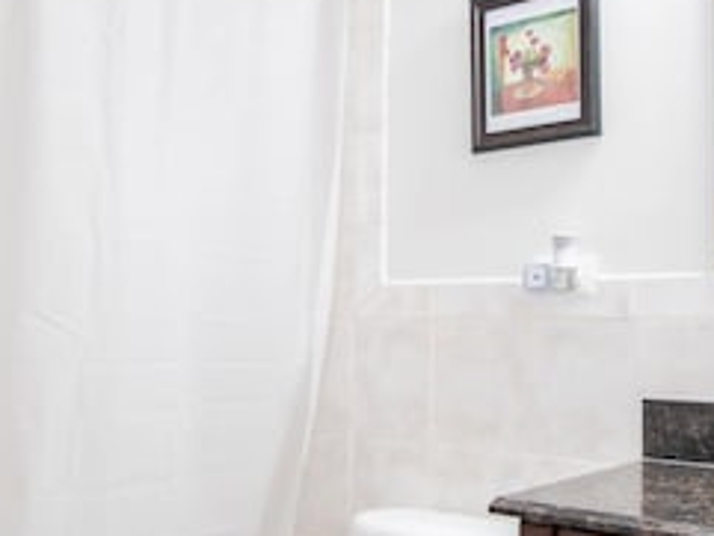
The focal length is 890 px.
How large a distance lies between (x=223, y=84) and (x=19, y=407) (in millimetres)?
714

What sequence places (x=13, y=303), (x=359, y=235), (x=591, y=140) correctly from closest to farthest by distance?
(x=13, y=303), (x=591, y=140), (x=359, y=235)

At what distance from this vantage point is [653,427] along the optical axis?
153 centimetres

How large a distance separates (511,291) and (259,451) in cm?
60

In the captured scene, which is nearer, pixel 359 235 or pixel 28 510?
pixel 28 510

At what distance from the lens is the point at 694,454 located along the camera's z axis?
4.84ft

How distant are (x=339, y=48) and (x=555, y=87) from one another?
54 cm

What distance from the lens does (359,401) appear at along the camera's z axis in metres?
1.94

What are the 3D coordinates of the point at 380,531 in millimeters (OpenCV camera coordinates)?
(43, 473, 1566)

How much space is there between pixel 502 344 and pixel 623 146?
0.44 m

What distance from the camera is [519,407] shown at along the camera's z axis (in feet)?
5.59

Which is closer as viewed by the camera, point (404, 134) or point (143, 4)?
point (143, 4)

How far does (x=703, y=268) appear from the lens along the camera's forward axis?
1.52m

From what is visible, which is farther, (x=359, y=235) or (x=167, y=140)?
(x=359, y=235)

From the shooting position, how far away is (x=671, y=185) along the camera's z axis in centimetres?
157

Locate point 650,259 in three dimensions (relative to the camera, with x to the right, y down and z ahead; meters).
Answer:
(0.53, -0.01, 1.58)

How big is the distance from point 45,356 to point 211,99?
0.58m

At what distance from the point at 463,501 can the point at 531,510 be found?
68 cm

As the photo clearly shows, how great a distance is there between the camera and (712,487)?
1.29 metres

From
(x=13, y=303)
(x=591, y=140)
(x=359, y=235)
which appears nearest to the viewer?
(x=13, y=303)

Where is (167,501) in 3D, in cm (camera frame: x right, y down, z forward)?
(-34, 43, 161)

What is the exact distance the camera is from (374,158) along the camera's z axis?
198cm

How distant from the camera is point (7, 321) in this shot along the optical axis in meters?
1.38
